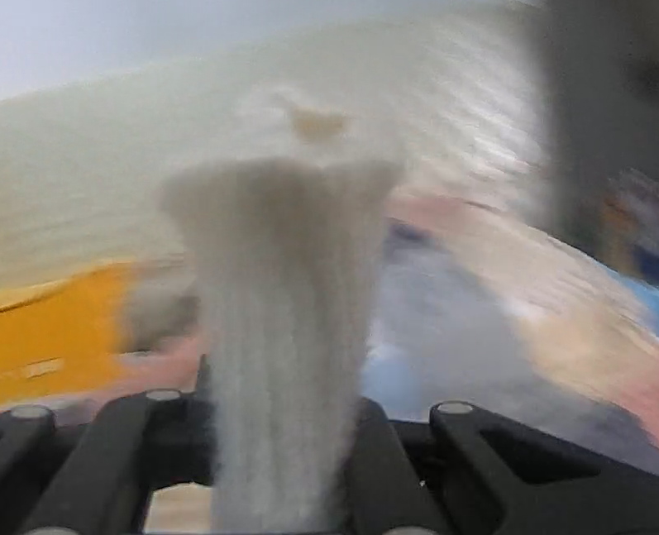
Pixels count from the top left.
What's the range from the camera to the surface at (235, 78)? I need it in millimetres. 1095 millimetres
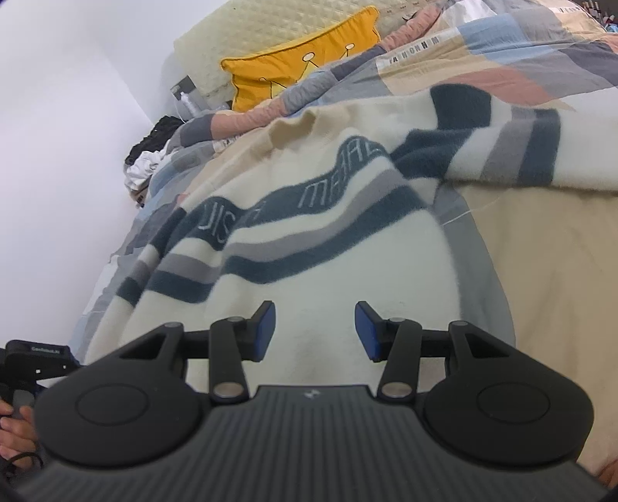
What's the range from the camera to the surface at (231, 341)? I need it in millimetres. 79 millimetres
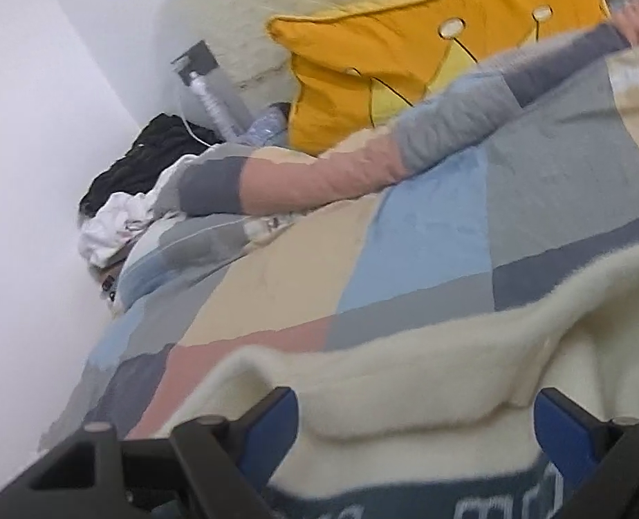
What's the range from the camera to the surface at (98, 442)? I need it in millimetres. 82 millimetres
